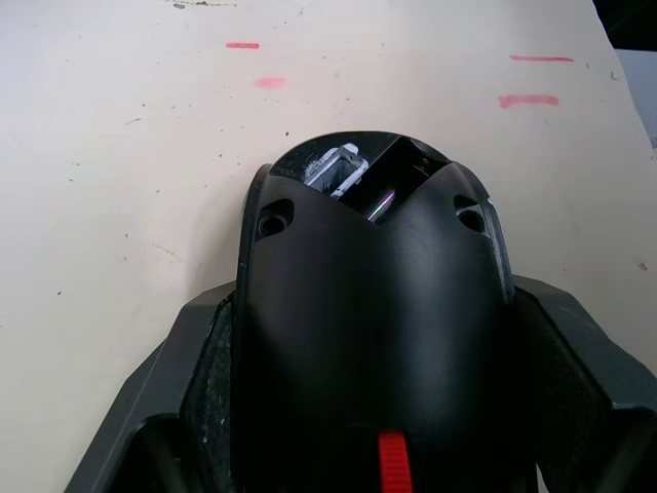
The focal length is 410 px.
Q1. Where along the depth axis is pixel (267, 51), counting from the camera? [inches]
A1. 5.3 inches

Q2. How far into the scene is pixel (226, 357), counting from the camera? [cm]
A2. 7.4 centimetres

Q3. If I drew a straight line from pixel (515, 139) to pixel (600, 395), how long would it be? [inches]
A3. 3.5 inches

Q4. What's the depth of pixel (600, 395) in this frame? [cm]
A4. 5.8 centimetres

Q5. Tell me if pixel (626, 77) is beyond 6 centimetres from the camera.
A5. yes

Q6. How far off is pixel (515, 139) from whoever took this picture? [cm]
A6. 12.5 centimetres

